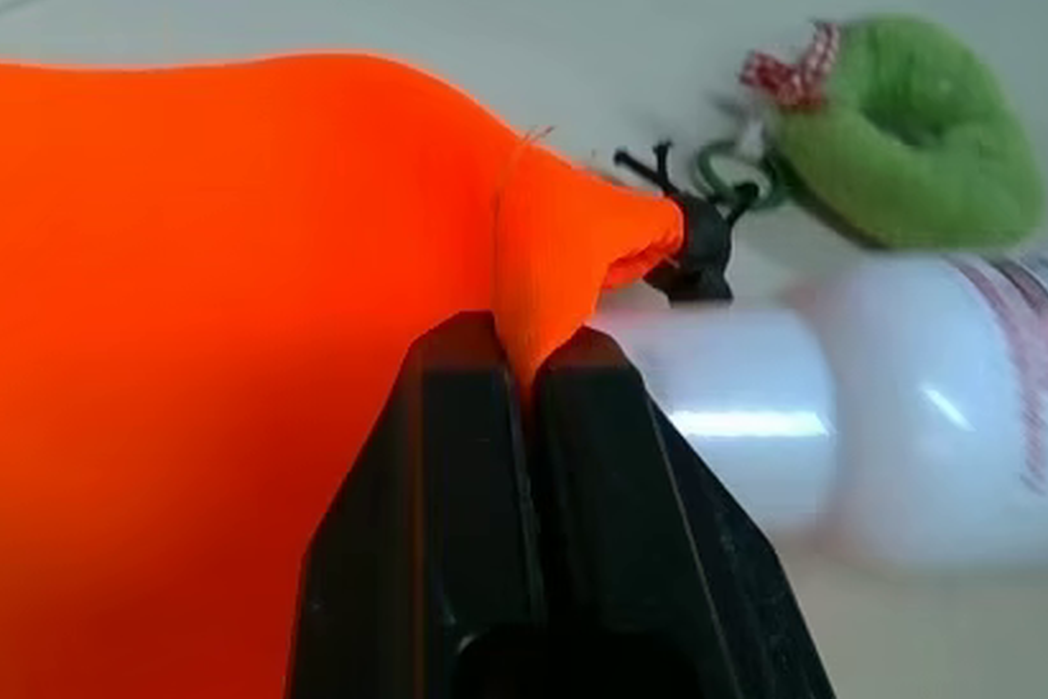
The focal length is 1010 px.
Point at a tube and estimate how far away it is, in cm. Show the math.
Pixel: (970, 432)
Edge pixels: (910, 256), (921, 567)
Size in pixels = √((921 − 910)² + (567 − 256)²) = 311 px
Physical size ≈ 4.3 cm
Depth = focal length × physical size ÷ size in pixels = 1010 × 4.3 ÷ 311 = 14.0 cm
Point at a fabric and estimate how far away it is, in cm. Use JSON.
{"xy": [574, 256], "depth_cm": 9.9}
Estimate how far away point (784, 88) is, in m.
0.234
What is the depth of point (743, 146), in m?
0.238
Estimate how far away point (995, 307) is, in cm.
13.5
